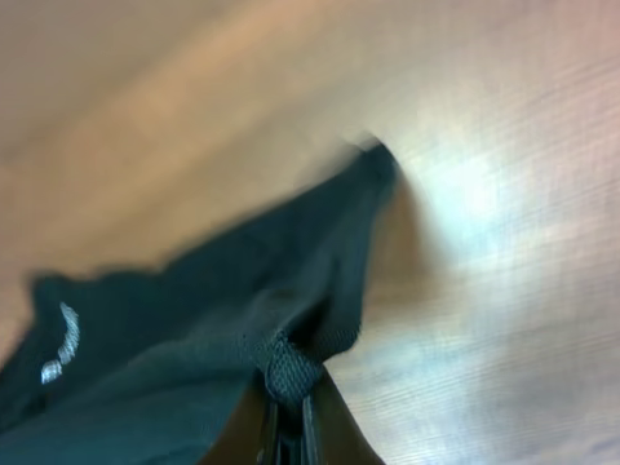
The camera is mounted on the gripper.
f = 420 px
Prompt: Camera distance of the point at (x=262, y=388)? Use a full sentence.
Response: The range from the camera to the point at (x=262, y=388) is 3.0 inches.

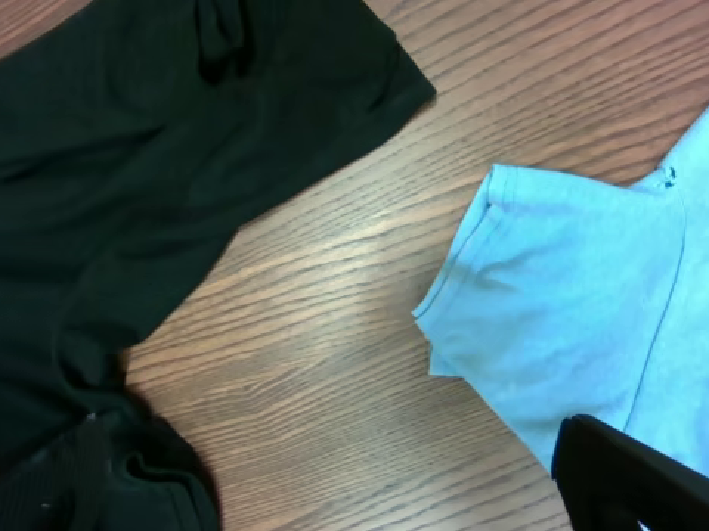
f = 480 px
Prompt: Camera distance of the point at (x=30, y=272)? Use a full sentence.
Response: The range from the camera to the point at (x=30, y=272) is 13.0 inches.

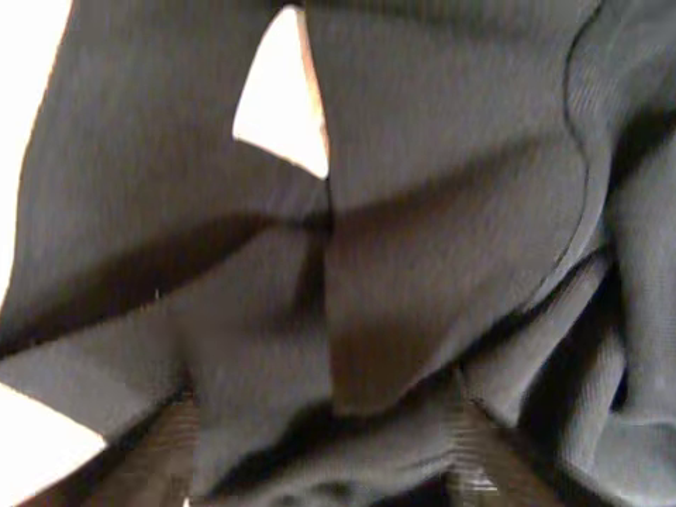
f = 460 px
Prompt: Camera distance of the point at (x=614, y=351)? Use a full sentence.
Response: The range from the camera to the point at (x=614, y=351) is 4.8 inches.

